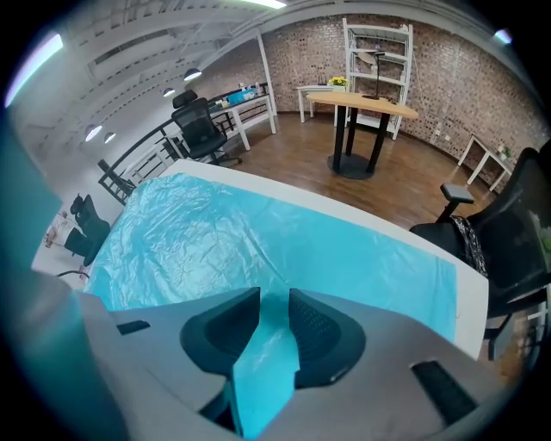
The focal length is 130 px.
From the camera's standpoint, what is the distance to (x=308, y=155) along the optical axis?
5.234ft

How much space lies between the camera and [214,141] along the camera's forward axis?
4.472ft

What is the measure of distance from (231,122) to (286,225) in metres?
3.453

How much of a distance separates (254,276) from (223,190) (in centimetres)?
15.1

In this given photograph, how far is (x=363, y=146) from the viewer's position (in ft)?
5.173

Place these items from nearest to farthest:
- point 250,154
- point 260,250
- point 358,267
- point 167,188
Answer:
point 358,267 < point 260,250 < point 167,188 < point 250,154

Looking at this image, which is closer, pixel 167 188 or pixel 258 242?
pixel 258 242

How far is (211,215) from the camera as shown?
0.178 meters

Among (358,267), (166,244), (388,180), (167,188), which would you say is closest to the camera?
(358,267)

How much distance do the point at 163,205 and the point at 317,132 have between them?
8.448 feet

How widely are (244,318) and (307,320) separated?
46 mm

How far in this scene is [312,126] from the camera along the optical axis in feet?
7.249

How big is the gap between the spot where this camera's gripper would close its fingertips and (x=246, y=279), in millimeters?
27

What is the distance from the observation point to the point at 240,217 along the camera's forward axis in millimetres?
166

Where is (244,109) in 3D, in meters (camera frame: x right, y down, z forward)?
(-0.854, -3.009, 2.747)

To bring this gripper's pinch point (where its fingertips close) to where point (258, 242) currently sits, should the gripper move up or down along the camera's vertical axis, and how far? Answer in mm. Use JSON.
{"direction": "up", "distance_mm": 32}

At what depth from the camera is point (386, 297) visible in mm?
85

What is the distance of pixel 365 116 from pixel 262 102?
8.807ft

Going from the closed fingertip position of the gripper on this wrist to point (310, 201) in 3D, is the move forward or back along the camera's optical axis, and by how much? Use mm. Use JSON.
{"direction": "forward", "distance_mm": 53}

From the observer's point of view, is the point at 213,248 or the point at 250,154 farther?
the point at 250,154

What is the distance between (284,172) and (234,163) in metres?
0.893

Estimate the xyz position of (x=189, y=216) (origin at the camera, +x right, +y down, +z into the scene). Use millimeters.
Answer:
(-141, -10, 186)

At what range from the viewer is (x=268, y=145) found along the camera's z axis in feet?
6.420

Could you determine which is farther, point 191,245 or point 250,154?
point 250,154

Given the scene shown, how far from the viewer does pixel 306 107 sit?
2608 millimetres

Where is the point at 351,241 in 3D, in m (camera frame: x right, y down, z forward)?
(0.076, 0.019, 0.121)

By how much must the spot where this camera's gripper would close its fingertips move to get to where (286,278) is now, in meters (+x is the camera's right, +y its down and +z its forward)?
(0.015, -0.001, 0.009)
